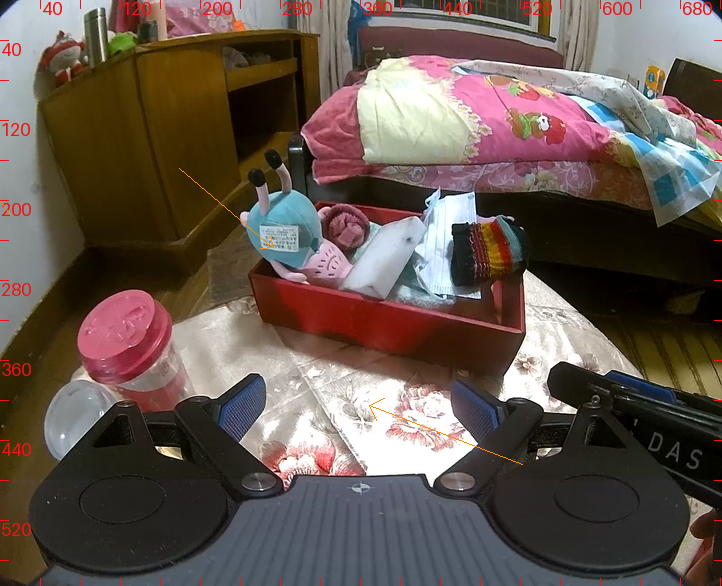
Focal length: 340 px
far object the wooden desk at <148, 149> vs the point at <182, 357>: The wooden desk at <148, 149>.
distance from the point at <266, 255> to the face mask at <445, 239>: 19.7 cm.
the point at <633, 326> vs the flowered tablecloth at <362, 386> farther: The point at <633, 326>.
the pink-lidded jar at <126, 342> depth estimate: 18.4 cm.
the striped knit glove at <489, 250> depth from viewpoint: 31.7 cm.
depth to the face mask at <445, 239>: 36.9 cm.
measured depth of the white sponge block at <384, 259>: 31.8 cm.
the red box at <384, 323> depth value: 32.2 cm.
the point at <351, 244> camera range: 39.0 cm.
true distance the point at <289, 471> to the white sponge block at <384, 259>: 21.2 cm.
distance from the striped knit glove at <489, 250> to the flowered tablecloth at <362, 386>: 18.5 cm.
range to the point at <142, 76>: 46.9 cm.
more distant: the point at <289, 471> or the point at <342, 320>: The point at <342, 320>.
